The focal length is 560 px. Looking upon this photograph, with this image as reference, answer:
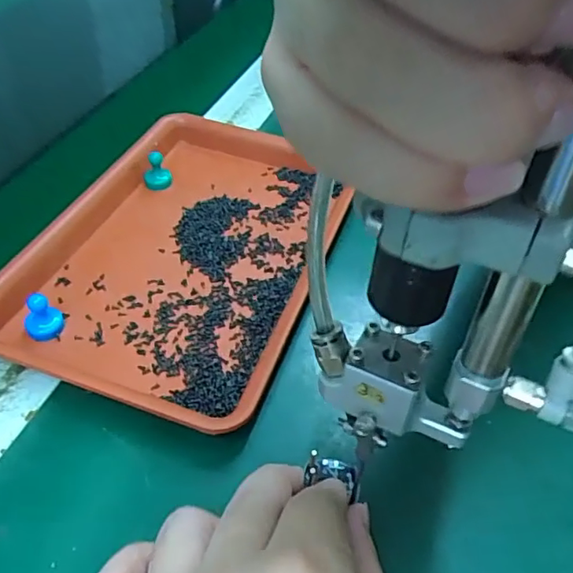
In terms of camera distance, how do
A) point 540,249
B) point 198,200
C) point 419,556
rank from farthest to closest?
point 198,200 → point 419,556 → point 540,249

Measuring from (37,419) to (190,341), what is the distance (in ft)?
0.268

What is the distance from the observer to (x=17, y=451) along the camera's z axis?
9.97 inches

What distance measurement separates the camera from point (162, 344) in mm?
297

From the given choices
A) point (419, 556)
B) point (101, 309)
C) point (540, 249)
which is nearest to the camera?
point (540, 249)

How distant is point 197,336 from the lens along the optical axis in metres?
0.302

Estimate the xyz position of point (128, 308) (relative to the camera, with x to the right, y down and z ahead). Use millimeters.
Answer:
(-88, 12, 313)

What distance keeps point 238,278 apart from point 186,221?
5.8cm

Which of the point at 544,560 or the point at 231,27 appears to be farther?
the point at 231,27

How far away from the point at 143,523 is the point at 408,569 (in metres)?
0.110

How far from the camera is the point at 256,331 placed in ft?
1.001

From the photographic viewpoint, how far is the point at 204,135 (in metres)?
0.428

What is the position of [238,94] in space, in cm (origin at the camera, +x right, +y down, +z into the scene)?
(-4.2, -16.9, 49.6)

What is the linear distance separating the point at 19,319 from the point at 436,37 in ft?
0.890

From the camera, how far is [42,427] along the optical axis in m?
0.263

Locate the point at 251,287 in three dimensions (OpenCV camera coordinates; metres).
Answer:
(-0.020, 0.001, 0.328)

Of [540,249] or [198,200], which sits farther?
[198,200]

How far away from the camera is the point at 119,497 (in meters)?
0.242

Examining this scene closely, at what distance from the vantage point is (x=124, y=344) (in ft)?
0.970

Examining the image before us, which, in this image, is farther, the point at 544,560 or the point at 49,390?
the point at 49,390

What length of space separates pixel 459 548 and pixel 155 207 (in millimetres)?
272

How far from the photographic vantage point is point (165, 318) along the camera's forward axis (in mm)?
310

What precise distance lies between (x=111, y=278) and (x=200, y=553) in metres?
0.186
